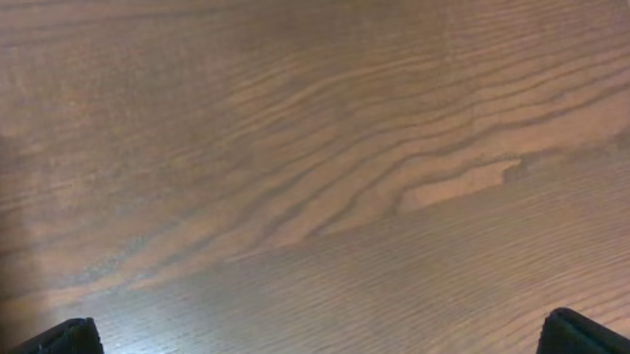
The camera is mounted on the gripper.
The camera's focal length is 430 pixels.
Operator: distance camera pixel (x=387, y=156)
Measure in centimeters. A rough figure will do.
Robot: 35
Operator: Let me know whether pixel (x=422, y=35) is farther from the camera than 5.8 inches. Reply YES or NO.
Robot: YES
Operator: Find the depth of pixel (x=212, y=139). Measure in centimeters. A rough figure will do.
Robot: 33
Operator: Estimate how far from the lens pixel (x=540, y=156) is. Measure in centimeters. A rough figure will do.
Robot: 38
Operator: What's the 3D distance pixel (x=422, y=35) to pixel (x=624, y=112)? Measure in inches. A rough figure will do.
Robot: 8
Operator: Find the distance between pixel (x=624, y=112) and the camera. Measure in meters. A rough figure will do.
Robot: 0.41
